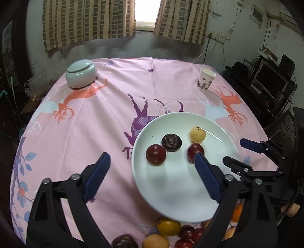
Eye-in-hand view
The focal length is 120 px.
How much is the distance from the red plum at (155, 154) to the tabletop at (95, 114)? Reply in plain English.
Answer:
My estimate is 207 mm.
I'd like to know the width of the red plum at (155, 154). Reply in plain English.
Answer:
About 41 mm across.
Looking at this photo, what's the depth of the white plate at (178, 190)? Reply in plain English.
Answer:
It's about 194 mm away.
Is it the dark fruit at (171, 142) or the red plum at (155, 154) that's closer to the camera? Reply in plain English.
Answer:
The red plum is nearer.
